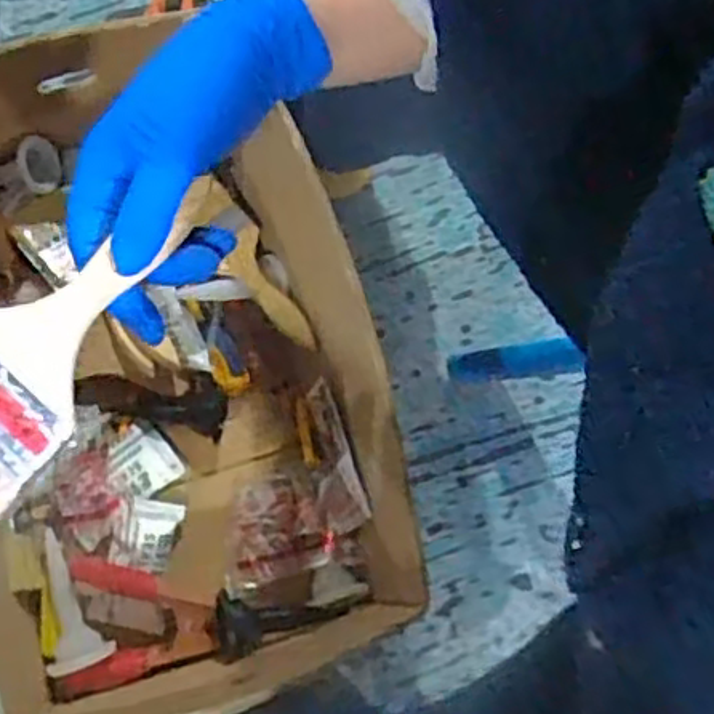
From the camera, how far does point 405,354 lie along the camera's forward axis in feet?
2.766

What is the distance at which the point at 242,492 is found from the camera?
30.58 inches

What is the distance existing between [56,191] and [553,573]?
0.527m

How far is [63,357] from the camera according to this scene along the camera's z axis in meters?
0.337

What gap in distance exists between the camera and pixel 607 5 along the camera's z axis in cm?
37.7

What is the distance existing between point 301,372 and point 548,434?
228 millimetres

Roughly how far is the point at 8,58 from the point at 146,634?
0.458 meters

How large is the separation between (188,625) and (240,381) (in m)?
0.192

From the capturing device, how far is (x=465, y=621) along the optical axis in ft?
2.642

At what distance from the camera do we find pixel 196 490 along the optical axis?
2.546 feet

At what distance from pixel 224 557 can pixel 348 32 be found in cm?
49.7

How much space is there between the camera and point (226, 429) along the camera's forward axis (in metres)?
0.788

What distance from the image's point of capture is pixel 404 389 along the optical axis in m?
0.835

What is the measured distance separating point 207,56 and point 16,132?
0.448m

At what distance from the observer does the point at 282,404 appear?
79.0cm

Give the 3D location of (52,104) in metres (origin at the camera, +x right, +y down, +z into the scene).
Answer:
(-0.254, -0.209, 0.715)

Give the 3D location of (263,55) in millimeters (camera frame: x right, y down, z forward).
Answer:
(-37, -123, 359)

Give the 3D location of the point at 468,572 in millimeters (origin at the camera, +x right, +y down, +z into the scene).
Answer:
(85, 172, 819)
